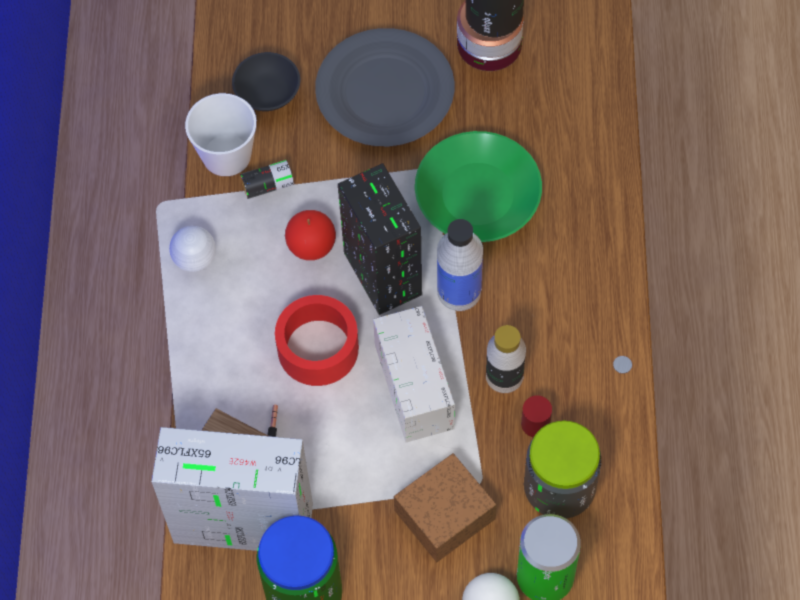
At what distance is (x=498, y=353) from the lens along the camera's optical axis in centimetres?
229.4

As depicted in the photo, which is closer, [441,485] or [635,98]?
[441,485]

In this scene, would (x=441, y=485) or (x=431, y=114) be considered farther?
(x=431, y=114)

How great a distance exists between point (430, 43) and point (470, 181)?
0.683 ft

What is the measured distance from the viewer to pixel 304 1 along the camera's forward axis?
2.629 metres

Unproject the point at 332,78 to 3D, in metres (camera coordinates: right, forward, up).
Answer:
(-0.088, 2.561, 0.287)

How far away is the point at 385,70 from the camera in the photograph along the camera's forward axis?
257.3 centimetres

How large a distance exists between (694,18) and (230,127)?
4.047 ft

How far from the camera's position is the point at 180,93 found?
3.424 metres

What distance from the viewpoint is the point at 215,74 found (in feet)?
8.465

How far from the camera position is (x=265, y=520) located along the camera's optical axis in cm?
219.0

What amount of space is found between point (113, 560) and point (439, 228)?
92.1 cm

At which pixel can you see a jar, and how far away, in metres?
[299, 561], 2.125 metres

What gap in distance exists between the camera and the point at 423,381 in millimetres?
2297

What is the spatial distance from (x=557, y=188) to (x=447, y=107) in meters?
0.178

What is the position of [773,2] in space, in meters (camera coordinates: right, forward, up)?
(0.660, 3.486, 0.525)

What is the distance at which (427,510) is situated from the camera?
225.2cm

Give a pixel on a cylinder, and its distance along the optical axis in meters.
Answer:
(535, 414), 2.308 meters

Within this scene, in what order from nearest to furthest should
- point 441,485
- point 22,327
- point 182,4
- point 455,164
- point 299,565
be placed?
point 299,565 < point 441,485 < point 455,164 < point 22,327 < point 182,4
